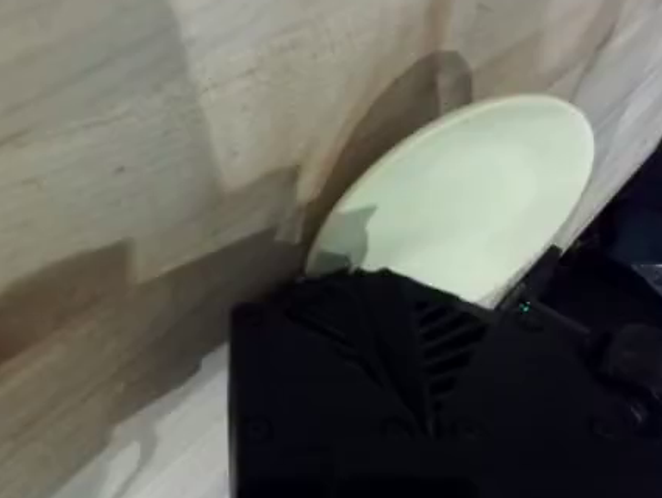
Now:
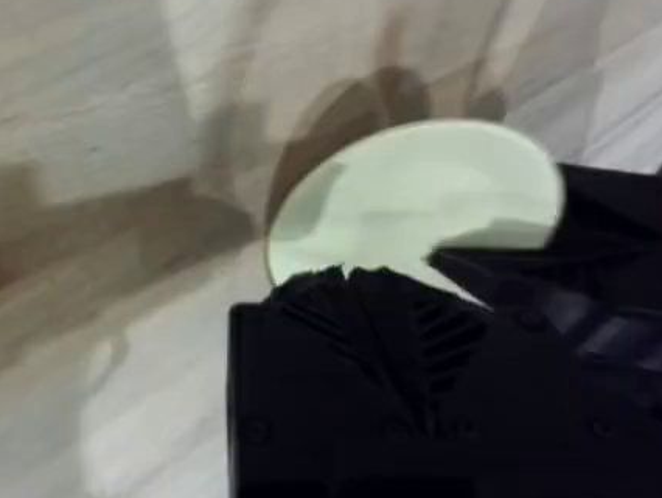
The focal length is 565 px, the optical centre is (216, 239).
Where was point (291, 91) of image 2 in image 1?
[338, 86]
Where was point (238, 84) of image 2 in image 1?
[286, 80]
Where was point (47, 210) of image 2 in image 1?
[62, 255]
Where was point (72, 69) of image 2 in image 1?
[97, 62]
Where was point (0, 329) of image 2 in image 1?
[3, 413]
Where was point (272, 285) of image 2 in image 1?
hidden
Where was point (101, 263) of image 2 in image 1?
[126, 314]
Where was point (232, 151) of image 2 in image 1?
[273, 163]
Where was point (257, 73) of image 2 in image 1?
[305, 65]
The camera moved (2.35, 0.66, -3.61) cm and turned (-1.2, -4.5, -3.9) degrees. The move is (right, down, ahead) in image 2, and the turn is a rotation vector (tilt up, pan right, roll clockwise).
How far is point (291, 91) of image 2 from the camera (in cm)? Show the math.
Same point in image 1: (338, 86)
Lens distortion: small
Corrected for the turn = (338, 86) rotated by (1.2, 4.5, 3.9) degrees = (397, 80)
Disparity in x = 397 − 291 = 106 px
Pixels from centre = 397 − 216 = 181 px
Depth = (focal length × move right − pixels from centre × move ahead) / disparity = (565 × 2.35 − 181 × (-3.61)) / 106 = (1327.75 − (-653.41)) / 106 = 1981.16 / 106 = 18.7 cm
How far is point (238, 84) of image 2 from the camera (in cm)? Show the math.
Same point in image 1: (286, 80)
Lens distortion: small
Corrected for the turn = (286, 80) rotated by (1.2, 4.5, 3.9) degrees = (343, 72)
Disparity in x = 343 − 238 = 105 px
Pixels from centre = 343 − 216 = 127 px
Depth = (focal length × move right − pixels from centre × move ahead) / disparity = (565 × 2.35 − 127 × (-3.61)) / 105 = (1327.75 − (-458.47)) / 105 = 1786.22 / 105 = 17.0 cm
